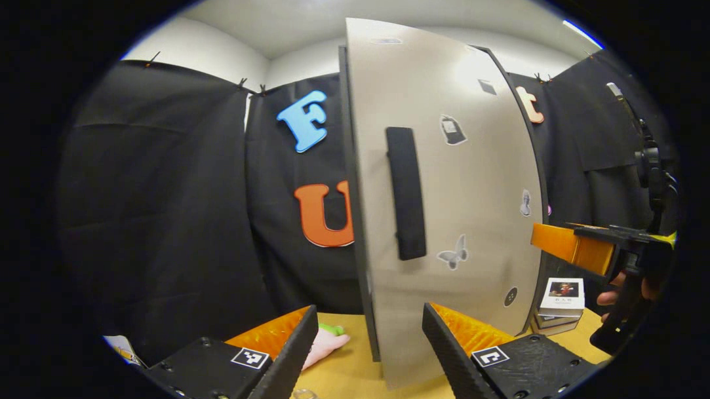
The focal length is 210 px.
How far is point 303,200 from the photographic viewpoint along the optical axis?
0.835 m

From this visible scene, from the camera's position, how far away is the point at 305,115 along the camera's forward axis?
0.883 metres

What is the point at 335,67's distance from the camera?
0.888 meters

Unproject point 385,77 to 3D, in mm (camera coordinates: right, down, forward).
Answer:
(39, -203, 251)

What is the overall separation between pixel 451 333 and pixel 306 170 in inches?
33.27

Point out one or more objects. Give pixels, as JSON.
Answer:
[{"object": "grey cabinet door", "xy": [474, 194]}]

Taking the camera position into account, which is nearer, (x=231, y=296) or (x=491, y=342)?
(x=491, y=342)

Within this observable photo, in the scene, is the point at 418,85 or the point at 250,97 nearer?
the point at 418,85

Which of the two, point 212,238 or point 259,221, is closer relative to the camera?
point 212,238

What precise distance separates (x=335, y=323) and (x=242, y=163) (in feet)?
2.804

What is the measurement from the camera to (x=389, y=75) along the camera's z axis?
0.253m

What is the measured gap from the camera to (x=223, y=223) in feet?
2.363

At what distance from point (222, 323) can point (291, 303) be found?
0.359 metres

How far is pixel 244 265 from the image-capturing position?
75.2 cm

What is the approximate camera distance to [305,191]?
83.9 cm

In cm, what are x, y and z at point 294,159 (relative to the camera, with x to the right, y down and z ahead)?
(-26.9, -20.1, 87.4)

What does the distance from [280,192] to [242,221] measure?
0.220 metres

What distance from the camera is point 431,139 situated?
0.252 metres
